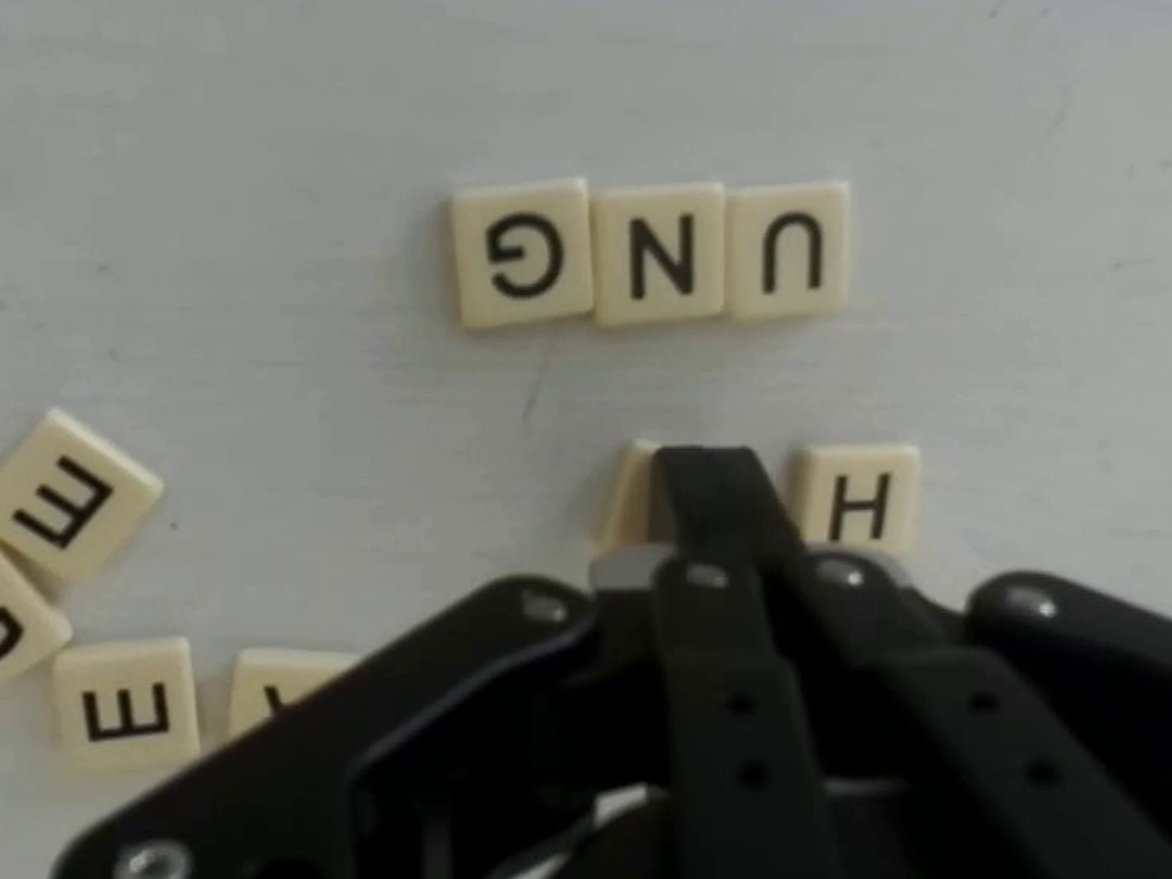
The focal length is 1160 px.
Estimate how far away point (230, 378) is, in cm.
16.0
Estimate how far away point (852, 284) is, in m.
0.174
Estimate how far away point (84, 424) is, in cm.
15.8
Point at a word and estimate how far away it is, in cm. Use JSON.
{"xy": [690, 249], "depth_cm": 16.3}
